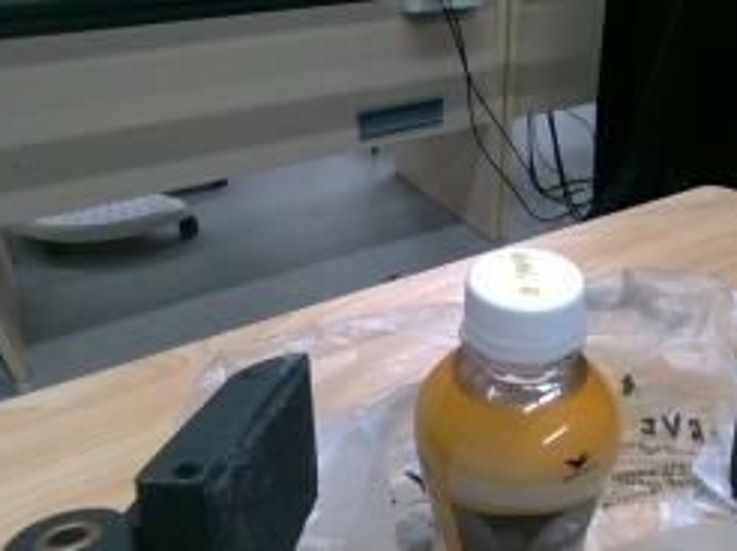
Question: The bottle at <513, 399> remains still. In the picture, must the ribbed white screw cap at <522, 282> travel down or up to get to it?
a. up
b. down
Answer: b. down

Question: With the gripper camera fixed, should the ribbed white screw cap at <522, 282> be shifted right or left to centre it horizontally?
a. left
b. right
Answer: a. left

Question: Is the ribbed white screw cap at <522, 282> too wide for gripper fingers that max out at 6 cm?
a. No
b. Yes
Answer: a. No

